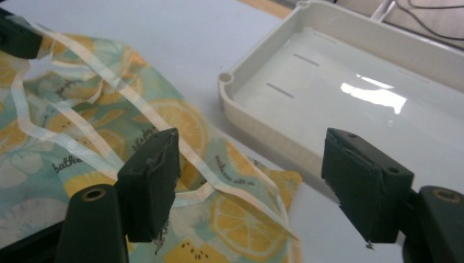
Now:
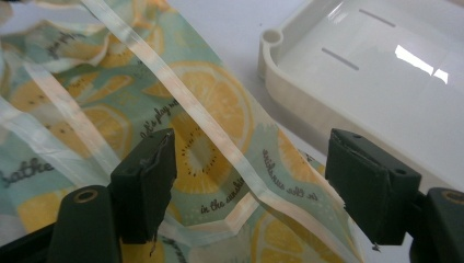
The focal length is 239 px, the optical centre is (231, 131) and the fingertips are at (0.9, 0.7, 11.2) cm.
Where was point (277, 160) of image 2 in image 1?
[227, 162]
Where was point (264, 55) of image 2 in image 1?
[220, 91]
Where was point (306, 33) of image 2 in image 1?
[254, 73]
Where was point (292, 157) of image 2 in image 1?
[237, 159]
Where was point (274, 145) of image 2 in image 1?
[223, 152]
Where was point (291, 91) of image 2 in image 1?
[241, 115]
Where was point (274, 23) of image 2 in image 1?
[226, 68]
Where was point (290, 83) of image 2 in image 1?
[239, 110]
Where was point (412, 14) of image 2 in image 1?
[331, 56]
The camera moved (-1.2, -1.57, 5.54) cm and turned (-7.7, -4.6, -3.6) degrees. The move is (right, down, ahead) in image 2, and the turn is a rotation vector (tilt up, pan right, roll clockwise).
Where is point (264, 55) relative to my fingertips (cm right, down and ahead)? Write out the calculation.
Match in image 1: (220, 91)
Lens distortion: small
Without the rotation = (220, 91) rotated by (7.7, 4.6, 3.6) degrees = (243, 57)
Disparity in x = 243 - 264 = -21 px
Pixels from centre = 243 - 231 = 12 px
Depth = (focal length × move right - pixels from centre × move ahead) / disparity = (239 × (-1.2) - 12 × 5.54) / (-21) = (-286.8 - 66.48) / (-21) = -353.28 / (-21) = 16.8 cm
Right of the camera = (x - centre x) × depth / focal length = (264 - 231) × 16.8 / 239 = 2.3 cm
Down from the camera = (y - centre y) × depth / focal length = (55 - 131) × 16.8 / 239 = -5.3 cm
Offset = (right, down, depth) - fingertips = (2.3, -5.3, 16.8) - (0.9, 0.7, 11.2) = (1.4, -6.0, 5.6) cm
Would the fingertips close on that exact spot? no
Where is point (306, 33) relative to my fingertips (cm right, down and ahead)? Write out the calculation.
Match in image 1: (254, 73)
Lens distortion: small
Without the rotation = (254, 73) rotated by (7.7, 4.6, 3.6) degrees = (280, 39)
Disparity in x = 280 - 306 = -26 px
Pixels from centre = 280 - 231 = 49 px
Depth = (focal length × move right - pixels from centre × move ahead) / disparity = (239 × (-1.2) - 49 × 5.54) / (-26) = (-286.8 - 271.46) / (-26) = -558.26 / (-26) = 21.5 cm
Right of the camera = (x - centre x) × depth / focal length = (306 - 231) × 21.5 / 239 = 6.7 cm
Down from the camera = (y - centre y) × depth / focal length = (33 - 131) × 21.5 / 239 = -8.8 cm
Offset = (right, down, depth) - fingertips = (6.7, -8.8, 21.5) - (0.9, 0.7, 11.2) = (5.8, -9.5, 10.3) cm
Would the fingertips close on that exact spot? no
